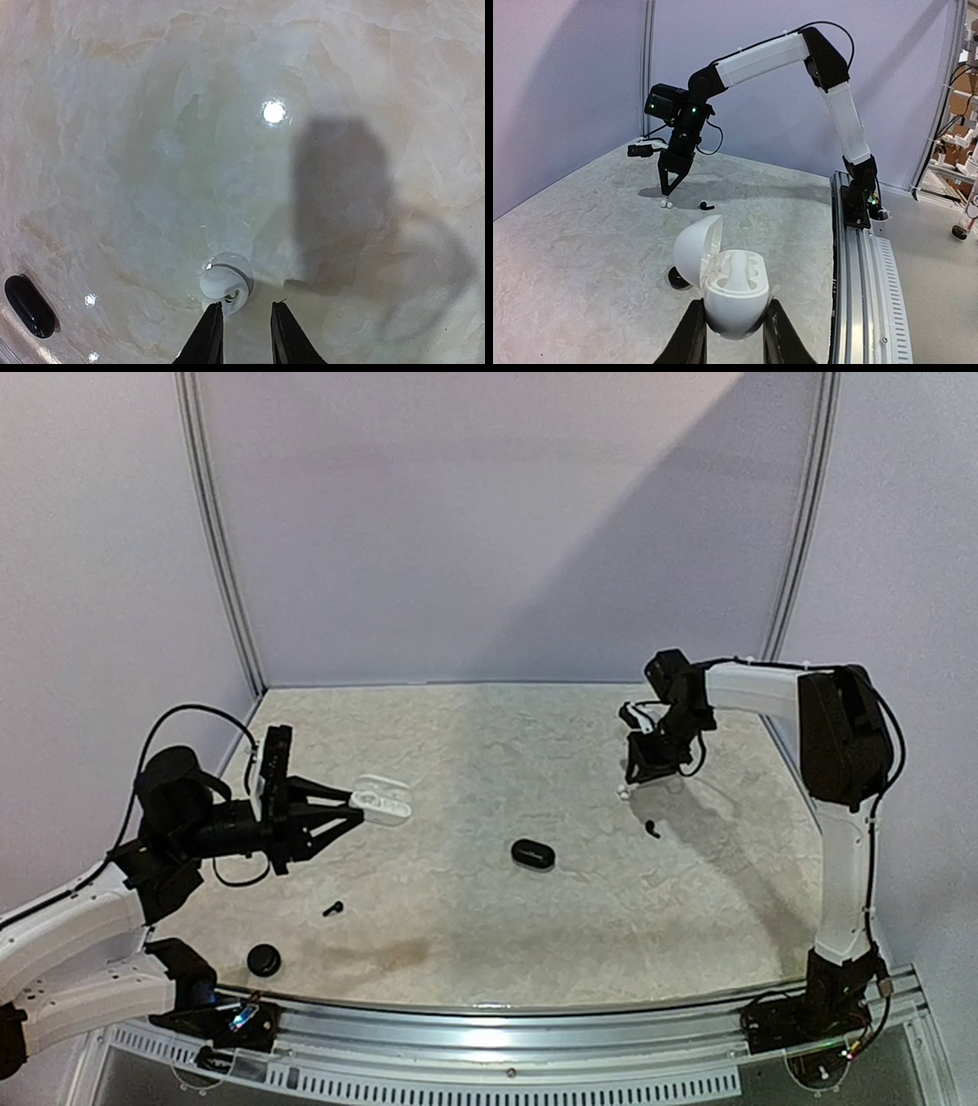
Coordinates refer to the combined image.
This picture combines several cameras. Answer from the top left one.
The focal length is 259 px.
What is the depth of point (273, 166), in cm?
10.7
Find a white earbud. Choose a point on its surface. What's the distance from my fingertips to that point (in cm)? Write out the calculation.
Where the fingertips would meet: pixel (247, 314), depth ≈ 9.3 cm
White earbud: pixel (224, 284), depth ≈ 11.6 cm
Forward = object depth - fingertip depth = 11.6 - 9.3 = 2.3 cm
Right of the fingertips ≈ -1.0 cm
Down from the fingertips ≈ -0.4 cm
Straight-line distance = √(forward² + right² + down²) = √(2.3² + (-1.0)² + (-0.4)²) = 2.5 cm
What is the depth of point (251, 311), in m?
0.120
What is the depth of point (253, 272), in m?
0.116
